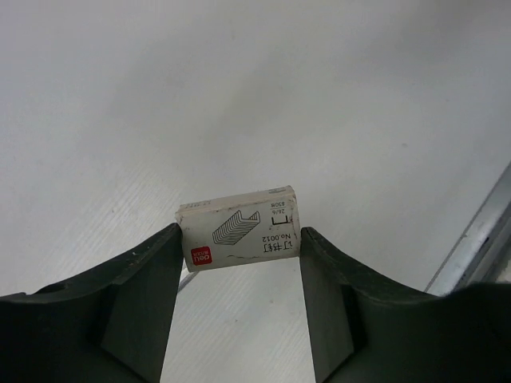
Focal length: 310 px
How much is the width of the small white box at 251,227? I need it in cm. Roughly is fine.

3 cm

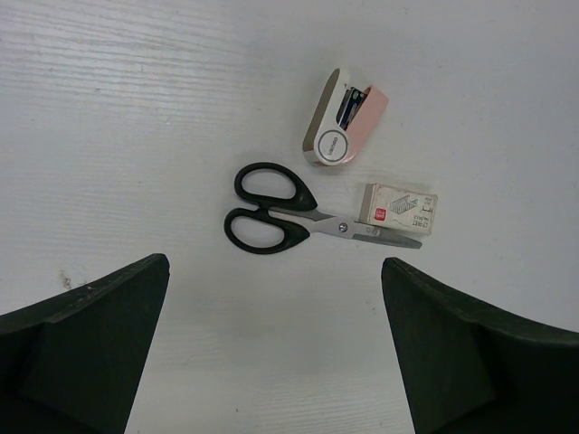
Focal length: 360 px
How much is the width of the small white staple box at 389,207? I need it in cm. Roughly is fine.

3 cm

